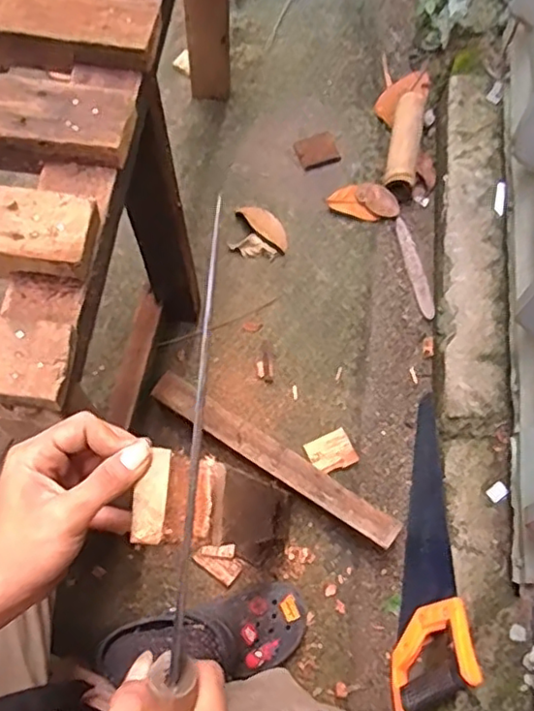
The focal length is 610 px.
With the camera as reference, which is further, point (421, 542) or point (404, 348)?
point (404, 348)

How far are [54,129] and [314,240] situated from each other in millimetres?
564

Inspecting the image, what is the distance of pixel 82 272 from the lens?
466 millimetres

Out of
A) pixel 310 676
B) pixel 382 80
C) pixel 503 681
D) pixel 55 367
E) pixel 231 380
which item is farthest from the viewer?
pixel 382 80

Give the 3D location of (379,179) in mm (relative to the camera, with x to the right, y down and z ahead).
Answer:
(184, -278, 1058)

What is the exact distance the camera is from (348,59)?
1.19 meters

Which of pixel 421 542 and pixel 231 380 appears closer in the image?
pixel 421 542

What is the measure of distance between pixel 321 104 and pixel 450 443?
2.133ft

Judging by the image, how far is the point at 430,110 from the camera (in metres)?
1.15

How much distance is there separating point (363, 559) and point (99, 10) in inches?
26.19

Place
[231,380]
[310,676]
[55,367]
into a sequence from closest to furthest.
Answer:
1. [55,367]
2. [310,676]
3. [231,380]

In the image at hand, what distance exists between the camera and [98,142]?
500 mm

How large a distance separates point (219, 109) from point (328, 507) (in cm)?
72.4

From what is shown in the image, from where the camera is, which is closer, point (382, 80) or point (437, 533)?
point (437, 533)

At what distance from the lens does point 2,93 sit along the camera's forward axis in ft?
1.69

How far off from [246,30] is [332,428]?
2.526ft

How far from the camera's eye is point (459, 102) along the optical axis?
1065mm

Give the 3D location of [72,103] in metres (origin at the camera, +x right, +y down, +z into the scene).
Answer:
(-0.152, -0.192, 0.513)

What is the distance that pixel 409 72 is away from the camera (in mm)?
1216

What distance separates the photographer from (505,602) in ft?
2.31

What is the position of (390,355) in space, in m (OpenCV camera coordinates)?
(0.187, 0.006, 0.936)

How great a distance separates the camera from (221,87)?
3.673 ft

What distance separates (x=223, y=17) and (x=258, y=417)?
2.062 ft
